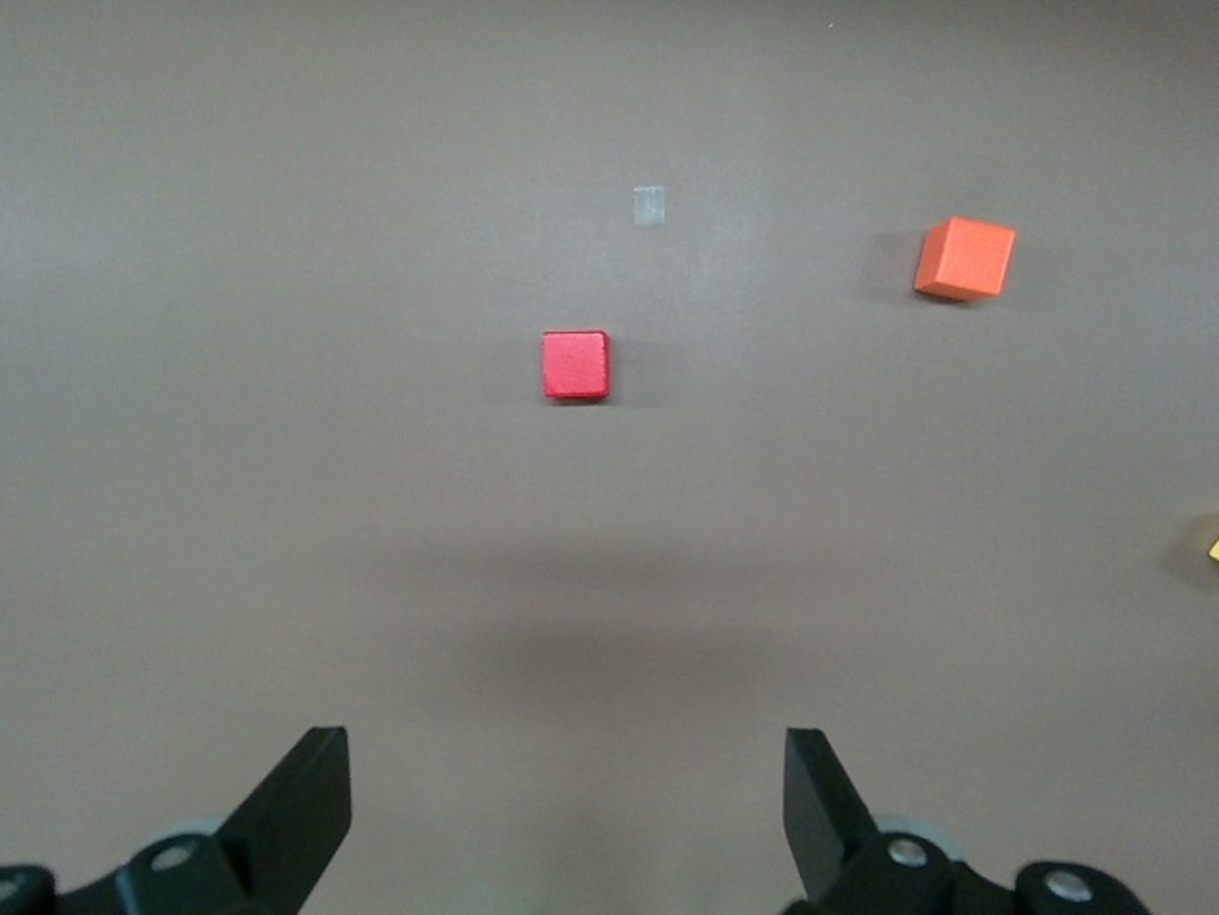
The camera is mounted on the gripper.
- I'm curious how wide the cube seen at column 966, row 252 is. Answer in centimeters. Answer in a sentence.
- Side to side, the width of the cube seen at column 966, row 252 is about 6.4 centimeters.
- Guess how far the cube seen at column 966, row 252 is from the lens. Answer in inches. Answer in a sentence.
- The depth of the cube seen at column 966, row 252 is 21.5 inches.
